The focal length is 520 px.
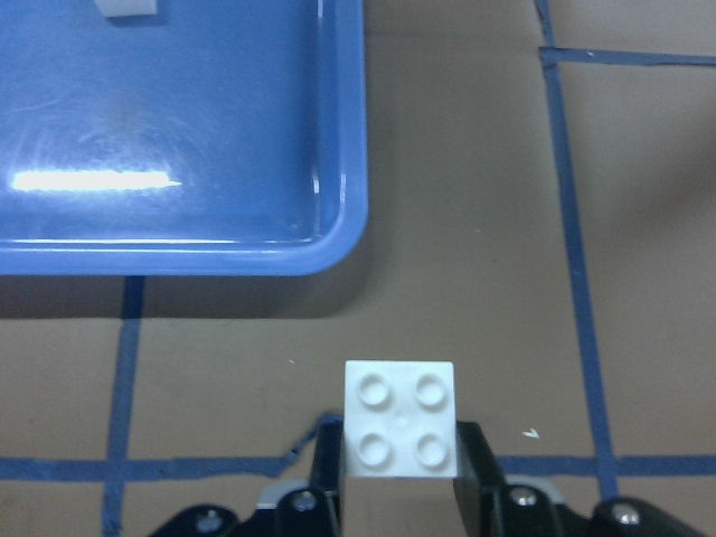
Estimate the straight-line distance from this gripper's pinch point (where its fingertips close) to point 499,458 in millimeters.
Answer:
118

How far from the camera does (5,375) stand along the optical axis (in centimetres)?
25.4

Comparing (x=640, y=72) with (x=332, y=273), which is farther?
(x=640, y=72)

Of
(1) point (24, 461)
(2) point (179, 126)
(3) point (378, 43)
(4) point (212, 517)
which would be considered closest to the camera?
(4) point (212, 517)

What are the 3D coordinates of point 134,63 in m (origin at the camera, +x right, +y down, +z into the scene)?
(-0.133, -0.121, 0.306)

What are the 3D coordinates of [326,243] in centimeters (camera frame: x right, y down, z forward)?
(-1.6, -1.2, 24.8)

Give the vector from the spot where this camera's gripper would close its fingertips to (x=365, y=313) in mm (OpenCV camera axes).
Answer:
(-9, -34, 113)

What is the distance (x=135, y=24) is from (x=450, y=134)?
7.92 inches

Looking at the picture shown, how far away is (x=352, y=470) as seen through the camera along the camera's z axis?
143mm

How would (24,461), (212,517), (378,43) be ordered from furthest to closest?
1. (378,43)
2. (24,461)
3. (212,517)

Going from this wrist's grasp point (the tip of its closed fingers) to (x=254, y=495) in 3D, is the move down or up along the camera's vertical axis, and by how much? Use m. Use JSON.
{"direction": "down", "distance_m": 0.050}

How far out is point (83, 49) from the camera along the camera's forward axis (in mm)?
307

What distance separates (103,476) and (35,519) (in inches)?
1.36

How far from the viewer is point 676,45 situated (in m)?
0.333

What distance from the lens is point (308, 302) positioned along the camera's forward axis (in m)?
0.273

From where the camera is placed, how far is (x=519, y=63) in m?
0.324

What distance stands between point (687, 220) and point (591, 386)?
0.116 m

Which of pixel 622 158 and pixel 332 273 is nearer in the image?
pixel 332 273

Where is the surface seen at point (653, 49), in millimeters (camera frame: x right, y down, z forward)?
(188, -140, 331)

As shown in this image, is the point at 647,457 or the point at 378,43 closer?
the point at 647,457

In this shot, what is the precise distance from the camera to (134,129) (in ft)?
0.966

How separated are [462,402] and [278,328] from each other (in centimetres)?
10.1

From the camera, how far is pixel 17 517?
0.238 meters

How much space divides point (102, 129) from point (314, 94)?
0.400 feet

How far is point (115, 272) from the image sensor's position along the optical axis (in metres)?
0.240

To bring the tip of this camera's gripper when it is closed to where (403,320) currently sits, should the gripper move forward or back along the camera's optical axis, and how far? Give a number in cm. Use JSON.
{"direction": "forward", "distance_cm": 11.3}

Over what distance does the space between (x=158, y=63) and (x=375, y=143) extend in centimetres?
13.7
